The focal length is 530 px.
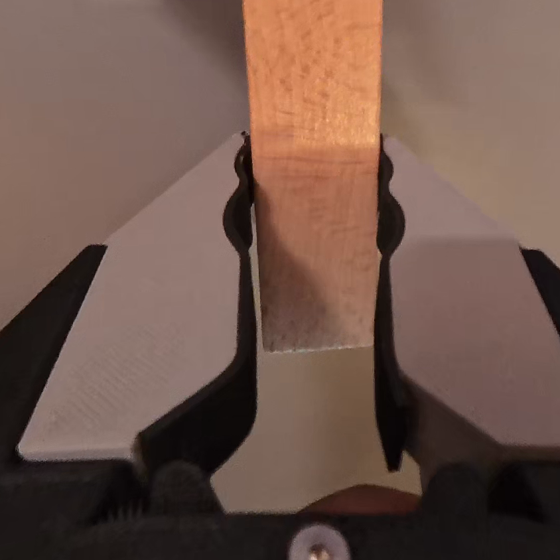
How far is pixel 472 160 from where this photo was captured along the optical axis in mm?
221

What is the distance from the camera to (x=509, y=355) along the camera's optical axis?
2.96 inches

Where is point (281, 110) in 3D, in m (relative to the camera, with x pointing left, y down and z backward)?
(-0.001, -0.038, -0.113)

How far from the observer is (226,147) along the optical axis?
0.399 feet

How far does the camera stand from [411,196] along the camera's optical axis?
105 millimetres

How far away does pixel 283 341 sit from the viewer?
5.53 inches

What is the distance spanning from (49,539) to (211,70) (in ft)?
0.579

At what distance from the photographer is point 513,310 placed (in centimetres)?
8.1

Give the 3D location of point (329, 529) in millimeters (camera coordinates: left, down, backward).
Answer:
(-5, 24, -57)

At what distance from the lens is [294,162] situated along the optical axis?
4.66 inches

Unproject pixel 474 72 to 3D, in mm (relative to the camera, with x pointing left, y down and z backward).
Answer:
(-81, -86, -205)

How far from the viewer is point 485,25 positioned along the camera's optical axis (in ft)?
0.649

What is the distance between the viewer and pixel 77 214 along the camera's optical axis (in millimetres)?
222
